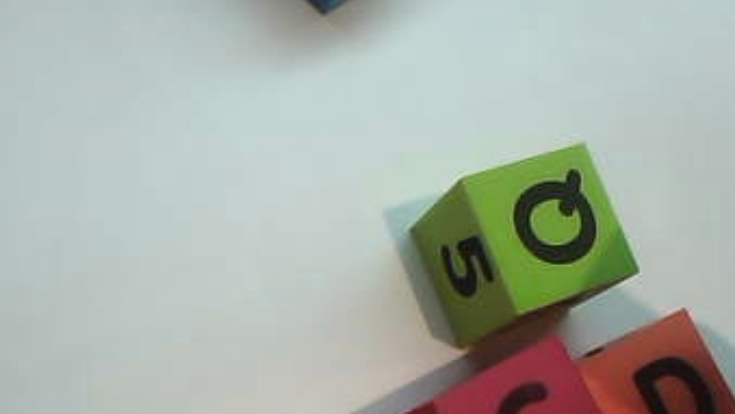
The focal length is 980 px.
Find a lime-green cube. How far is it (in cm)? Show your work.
Pixel: (521, 237)
Edge pixels: (432, 276), (607, 201)
Size in pixels = sqrt((607 - 432)^2 + (276 - 201)^2) = 190 px
True size ≈ 6.8 cm
Distance from the camera = focal length * true size / size in pixels = 980 * 6.8 / 190 = 35.1 cm
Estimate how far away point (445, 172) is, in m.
0.38
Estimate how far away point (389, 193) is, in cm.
36.7
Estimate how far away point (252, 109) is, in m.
0.36
